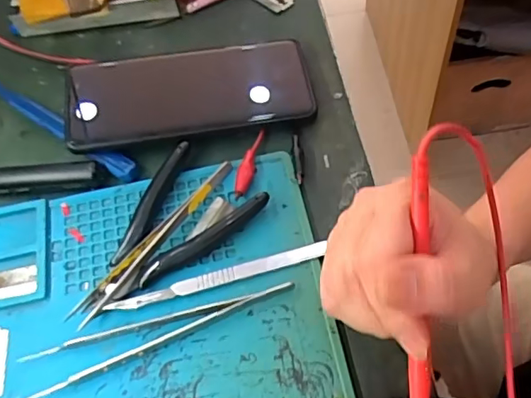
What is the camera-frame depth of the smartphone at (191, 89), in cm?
36.4
